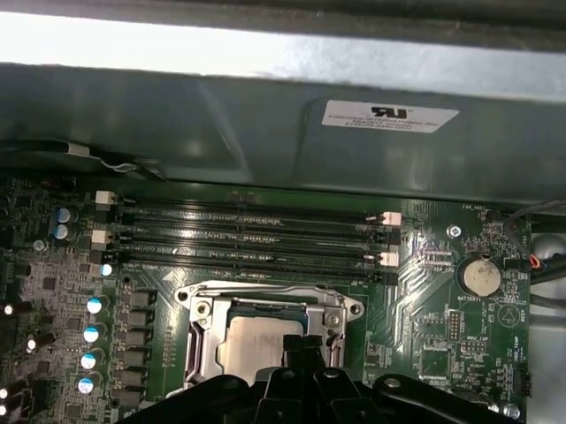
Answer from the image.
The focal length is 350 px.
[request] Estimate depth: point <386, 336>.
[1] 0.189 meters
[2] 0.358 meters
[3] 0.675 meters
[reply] 1
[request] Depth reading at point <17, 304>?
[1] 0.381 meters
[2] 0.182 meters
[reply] 2
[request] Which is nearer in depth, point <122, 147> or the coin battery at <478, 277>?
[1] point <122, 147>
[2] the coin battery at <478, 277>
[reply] 1
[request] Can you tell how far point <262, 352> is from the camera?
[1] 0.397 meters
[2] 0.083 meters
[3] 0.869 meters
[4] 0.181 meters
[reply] 4
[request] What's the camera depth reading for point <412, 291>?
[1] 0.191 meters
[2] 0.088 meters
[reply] 1
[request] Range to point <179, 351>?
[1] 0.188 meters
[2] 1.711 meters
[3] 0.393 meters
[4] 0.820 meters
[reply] 1
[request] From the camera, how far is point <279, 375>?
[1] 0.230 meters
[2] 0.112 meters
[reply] 2
